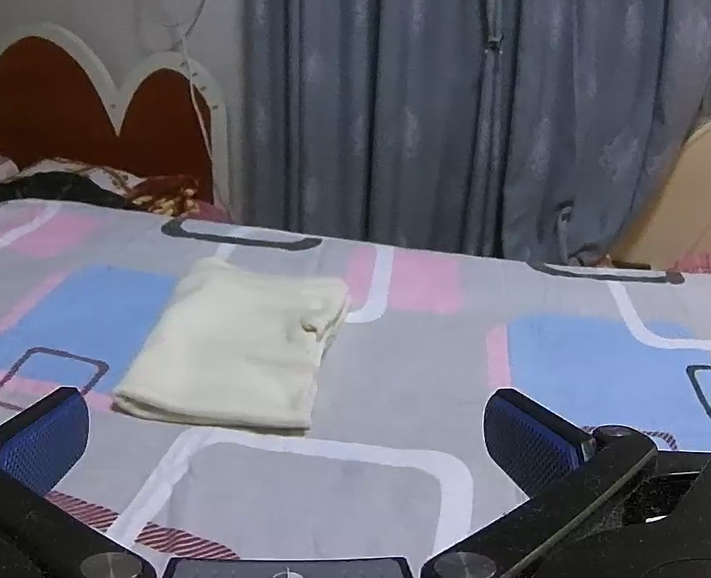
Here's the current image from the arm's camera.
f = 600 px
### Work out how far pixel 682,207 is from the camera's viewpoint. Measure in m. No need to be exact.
About 1.53 m.

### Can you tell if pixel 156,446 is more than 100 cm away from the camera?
No

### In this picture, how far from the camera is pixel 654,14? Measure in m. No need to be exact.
About 1.30 m.

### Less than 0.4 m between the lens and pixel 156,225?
No

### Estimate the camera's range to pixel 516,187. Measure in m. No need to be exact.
I'd say 1.56 m.

